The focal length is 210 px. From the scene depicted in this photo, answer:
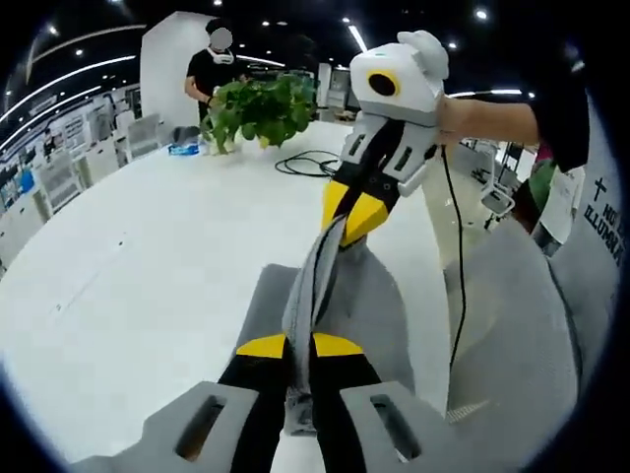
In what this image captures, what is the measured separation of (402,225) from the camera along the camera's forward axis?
17.07 inches

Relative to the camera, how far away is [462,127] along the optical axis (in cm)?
15.1

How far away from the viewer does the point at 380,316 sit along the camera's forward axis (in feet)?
0.814

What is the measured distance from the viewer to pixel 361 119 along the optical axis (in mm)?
179

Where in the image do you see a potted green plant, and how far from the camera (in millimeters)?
(258, 108), 518 millimeters

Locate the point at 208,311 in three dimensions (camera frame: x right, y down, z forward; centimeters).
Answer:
(-12.5, 9.1, 23.2)

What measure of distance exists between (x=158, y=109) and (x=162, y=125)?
615 mm

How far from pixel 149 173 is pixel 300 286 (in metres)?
0.738

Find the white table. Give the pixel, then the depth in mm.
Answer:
[138, 286], 236 mm

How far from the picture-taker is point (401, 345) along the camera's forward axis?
217 millimetres

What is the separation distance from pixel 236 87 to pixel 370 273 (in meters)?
0.690

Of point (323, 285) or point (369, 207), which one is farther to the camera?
point (369, 207)

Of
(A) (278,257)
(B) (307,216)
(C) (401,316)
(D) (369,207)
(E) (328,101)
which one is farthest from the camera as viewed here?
(E) (328,101)

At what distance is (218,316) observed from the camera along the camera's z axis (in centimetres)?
23.0

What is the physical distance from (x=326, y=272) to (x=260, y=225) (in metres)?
0.262

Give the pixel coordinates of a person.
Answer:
(213,65)

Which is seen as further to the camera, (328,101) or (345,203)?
(328,101)

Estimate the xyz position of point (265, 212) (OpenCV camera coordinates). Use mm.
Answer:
(-84, -56, 412)

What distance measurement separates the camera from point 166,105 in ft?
6.563

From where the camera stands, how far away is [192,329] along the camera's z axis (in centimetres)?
20.9

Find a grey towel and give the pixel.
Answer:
(341, 304)
